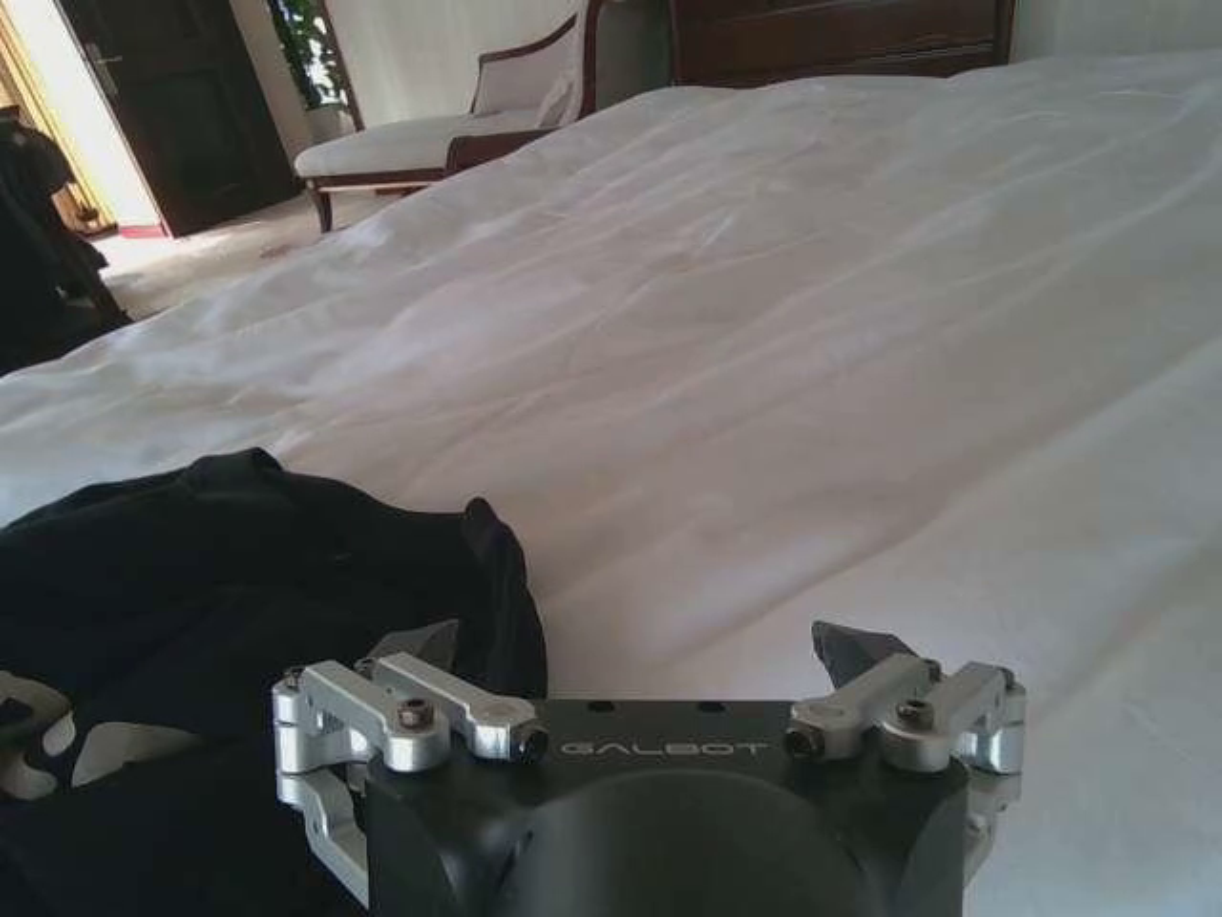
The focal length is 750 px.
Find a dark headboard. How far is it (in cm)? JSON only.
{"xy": [732, 42], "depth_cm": 270.1}
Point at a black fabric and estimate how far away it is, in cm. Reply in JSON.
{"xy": [163, 597], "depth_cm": 29.2}
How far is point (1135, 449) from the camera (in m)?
0.330
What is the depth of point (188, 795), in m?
0.256
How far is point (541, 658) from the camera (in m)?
0.282
